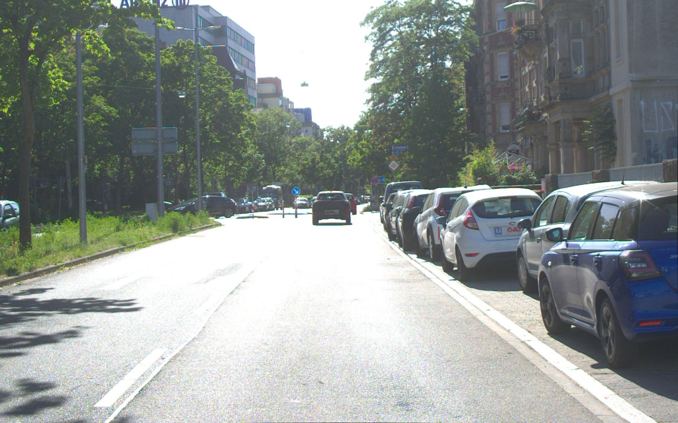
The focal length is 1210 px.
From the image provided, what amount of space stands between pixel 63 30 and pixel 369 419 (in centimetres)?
1848

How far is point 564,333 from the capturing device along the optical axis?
12.4 metres

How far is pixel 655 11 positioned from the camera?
37315mm

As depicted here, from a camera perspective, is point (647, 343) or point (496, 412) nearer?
point (496, 412)

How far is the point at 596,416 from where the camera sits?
8.10 m

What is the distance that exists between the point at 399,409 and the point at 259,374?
1.89 m

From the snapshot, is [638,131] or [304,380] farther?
[638,131]

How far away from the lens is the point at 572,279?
38.2 ft

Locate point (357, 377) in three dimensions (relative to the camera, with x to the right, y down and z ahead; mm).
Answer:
(167, 1357, 9697)

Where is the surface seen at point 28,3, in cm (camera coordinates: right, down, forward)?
(-600, -394, 2354)

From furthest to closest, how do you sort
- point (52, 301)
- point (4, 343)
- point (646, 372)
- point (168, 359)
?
point (52, 301) > point (4, 343) > point (168, 359) > point (646, 372)

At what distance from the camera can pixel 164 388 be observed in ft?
30.4

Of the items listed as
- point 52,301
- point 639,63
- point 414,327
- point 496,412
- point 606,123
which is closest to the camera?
point 496,412

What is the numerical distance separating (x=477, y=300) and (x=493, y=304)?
2.42 feet

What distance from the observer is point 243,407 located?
8.41 m

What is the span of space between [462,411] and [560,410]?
67 cm

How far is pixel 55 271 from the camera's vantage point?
21703 millimetres

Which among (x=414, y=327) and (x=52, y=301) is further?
(x=52, y=301)

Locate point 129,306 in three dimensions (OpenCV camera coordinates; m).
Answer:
(-2.66, 1.27, 15.57)

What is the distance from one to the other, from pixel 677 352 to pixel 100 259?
55.4ft

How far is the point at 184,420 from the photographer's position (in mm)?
7925

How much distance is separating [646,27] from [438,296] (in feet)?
75.6

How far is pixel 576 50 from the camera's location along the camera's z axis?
146 feet
